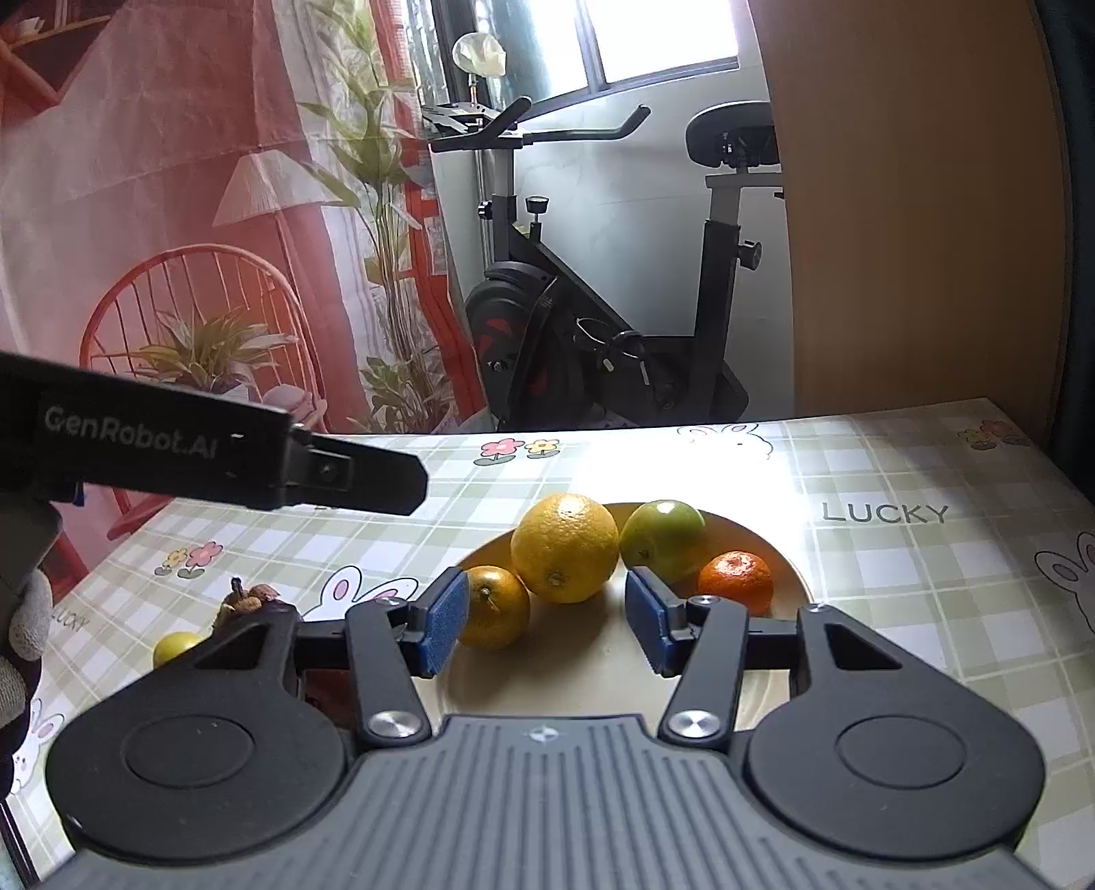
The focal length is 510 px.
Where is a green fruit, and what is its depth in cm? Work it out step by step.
Position in the image: (663, 536)
Edges: (624, 523), (707, 555)
Size in pixels = sqrt((707 - 624)^2 + (555 - 523)^2) = 89 px
Real size ≈ 4.6 cm
Distance from the camera = focal length * real size / size in pixels = 510 * 4.6 / 89 = 26.4 cm
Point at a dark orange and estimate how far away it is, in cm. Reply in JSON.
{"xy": [739, 576], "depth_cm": 21.9}
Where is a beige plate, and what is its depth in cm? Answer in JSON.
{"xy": [580, 663], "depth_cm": 22.9}
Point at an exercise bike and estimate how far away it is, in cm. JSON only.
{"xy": [560, 359], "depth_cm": 122.9}
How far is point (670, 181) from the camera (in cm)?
110.5
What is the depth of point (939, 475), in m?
0.288
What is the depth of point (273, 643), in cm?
7.3
